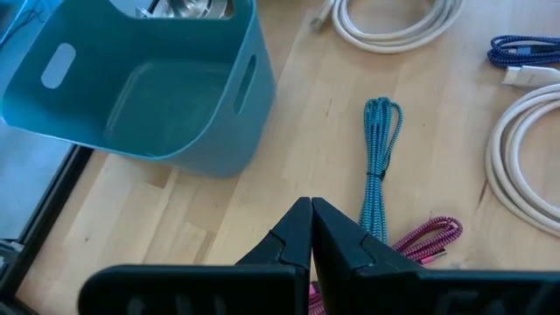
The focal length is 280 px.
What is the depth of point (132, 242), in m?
0.34
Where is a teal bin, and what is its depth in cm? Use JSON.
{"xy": [160, 97], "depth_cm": 41.0}
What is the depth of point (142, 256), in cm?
33.1
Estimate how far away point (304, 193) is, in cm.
30.7
